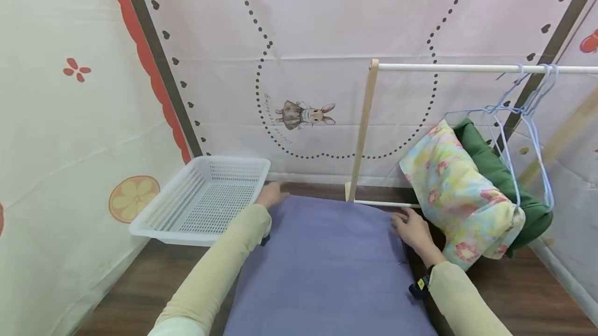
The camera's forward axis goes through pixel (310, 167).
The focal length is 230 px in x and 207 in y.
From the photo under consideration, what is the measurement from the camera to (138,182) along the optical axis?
558 millimetres

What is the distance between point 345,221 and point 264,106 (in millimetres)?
421

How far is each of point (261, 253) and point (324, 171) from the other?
366 mm

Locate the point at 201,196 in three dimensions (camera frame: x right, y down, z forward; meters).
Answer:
(-0.359, 0.105, 0.748)

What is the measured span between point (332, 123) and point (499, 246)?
494 mm

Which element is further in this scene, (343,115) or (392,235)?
(343,115)

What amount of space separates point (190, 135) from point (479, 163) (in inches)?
31.32

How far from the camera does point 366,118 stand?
488 mm

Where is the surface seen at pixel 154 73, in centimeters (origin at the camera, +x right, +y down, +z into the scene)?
(-39.0, -26.4, 56.8)

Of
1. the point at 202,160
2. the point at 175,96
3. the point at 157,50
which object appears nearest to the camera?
the point at 157,50

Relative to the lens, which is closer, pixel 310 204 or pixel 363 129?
pixel 363 129

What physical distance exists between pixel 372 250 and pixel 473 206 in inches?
9.55

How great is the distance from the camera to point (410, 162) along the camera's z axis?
0.685 metres

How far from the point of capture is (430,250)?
0.450 meters

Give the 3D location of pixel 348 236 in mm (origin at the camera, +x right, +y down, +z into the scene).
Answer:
(96, 193, 581)

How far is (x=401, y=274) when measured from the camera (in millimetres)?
516

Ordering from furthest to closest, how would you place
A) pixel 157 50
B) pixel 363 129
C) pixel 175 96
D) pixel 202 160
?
pixel 202 160 > pixel 175 96 > pixel 157 50 > pixel 363 129

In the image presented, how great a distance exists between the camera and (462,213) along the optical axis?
1.541ft

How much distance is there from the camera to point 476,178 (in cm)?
44.6

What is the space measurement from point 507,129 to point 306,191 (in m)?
0.684

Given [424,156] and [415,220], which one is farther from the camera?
[424,156]

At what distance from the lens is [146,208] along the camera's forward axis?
579 millimetres

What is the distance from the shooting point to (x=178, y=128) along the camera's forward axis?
0.671 m
